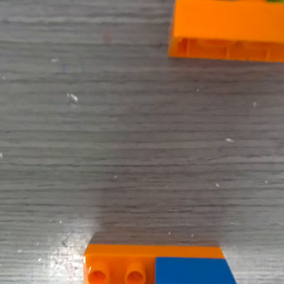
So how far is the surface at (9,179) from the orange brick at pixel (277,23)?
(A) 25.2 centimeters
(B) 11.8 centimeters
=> B
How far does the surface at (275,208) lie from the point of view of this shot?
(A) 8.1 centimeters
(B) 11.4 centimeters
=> B
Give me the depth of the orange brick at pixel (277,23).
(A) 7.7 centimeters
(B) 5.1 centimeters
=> A
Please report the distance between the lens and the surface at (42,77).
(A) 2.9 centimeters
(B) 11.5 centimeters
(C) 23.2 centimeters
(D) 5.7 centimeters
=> B
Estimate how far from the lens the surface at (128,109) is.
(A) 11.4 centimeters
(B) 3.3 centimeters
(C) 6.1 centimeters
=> A
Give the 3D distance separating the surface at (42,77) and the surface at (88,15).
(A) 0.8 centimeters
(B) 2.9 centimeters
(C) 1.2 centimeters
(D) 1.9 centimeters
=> B
